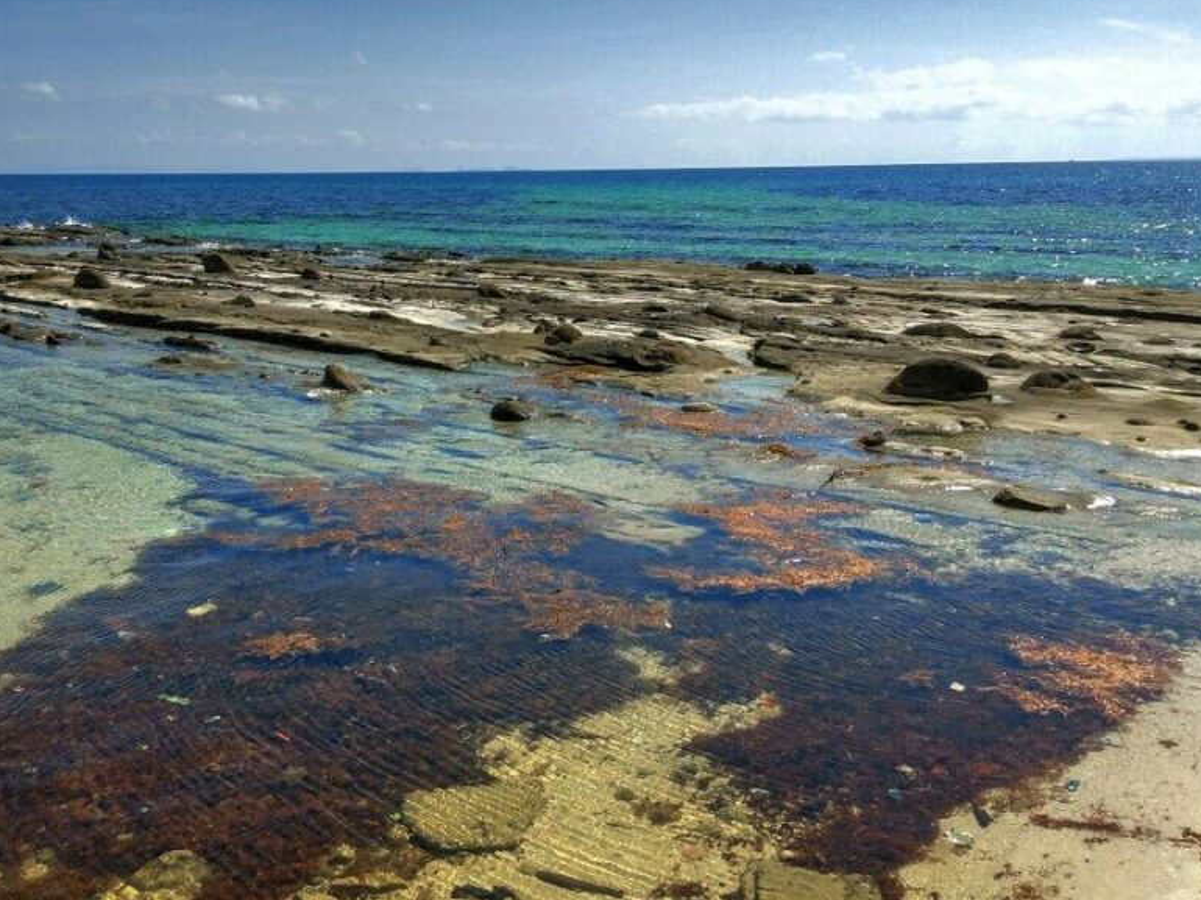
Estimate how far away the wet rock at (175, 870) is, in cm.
389.1
